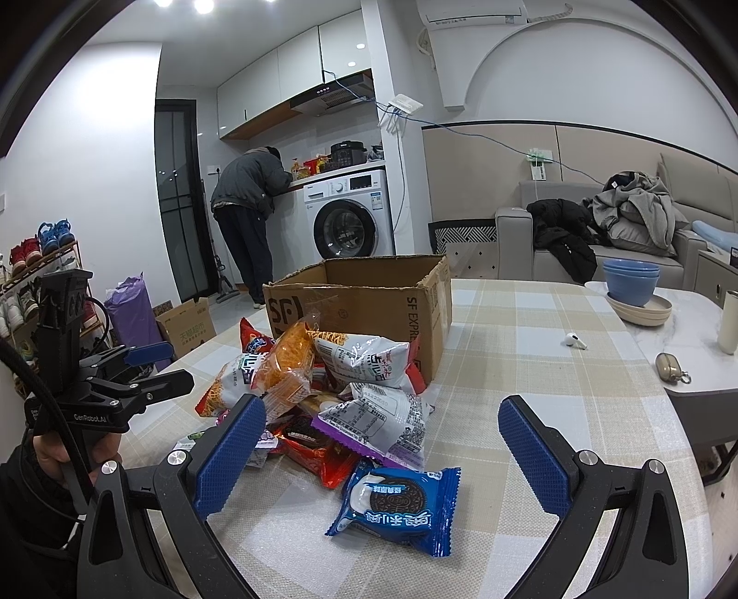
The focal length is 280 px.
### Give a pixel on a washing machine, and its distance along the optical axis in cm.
(351, 217), 238 cm

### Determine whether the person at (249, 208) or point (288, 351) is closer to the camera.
point (288, 351)

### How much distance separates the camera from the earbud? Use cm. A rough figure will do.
33

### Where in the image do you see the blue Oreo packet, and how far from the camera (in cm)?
(397, 502), 15 cm

